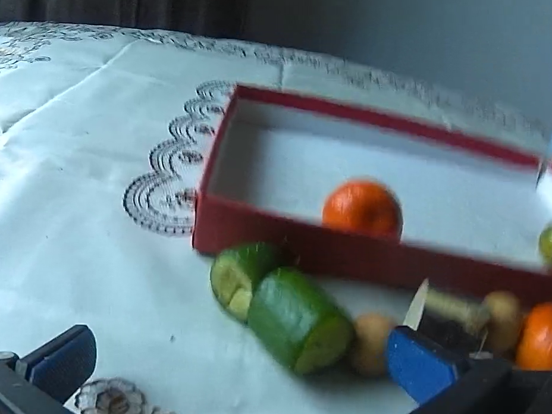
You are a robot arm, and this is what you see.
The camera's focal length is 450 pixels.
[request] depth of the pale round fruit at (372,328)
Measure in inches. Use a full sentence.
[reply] The pale round fruit at (372,328) has a depth from the camera of 6.8 in.
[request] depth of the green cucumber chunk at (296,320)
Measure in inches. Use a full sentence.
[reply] The green cucumber chunk at (296,320) has a depth from the camera of 6.4 in.
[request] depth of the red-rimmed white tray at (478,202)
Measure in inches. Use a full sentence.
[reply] The red-rimmed white tray at (478,202) has a depth from the camera of 13.0 in.
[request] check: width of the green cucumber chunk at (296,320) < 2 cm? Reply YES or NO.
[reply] NO.
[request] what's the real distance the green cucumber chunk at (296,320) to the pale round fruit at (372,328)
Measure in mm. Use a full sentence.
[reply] The distance separating the green cucumber chunk at (296,320) and the pale round fruit at (372,328) is roughly 35 mm.
